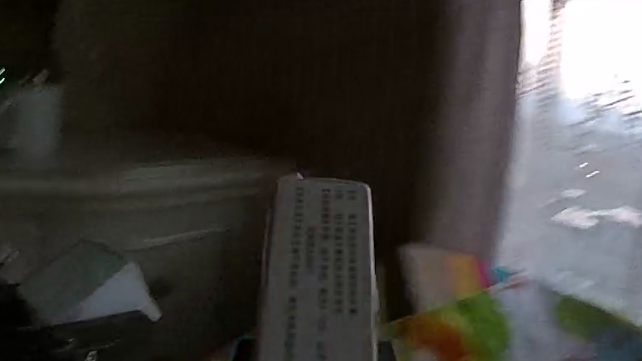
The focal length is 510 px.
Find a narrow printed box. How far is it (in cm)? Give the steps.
Position in the image: (318, 327)
Opposite edges: (257, 330), (380, 334)
Apparent span = sqrt((380 - 257)**2 + (334 - 330)**2) = 123 px
Actual span ~ 2.4 cm
Distance = focal length * actual span / apparent span = 510 * 2.4 / 123 = 10.0 cm
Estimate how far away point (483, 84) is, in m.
0.598
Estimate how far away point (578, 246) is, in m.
0.702
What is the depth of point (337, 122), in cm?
70.0
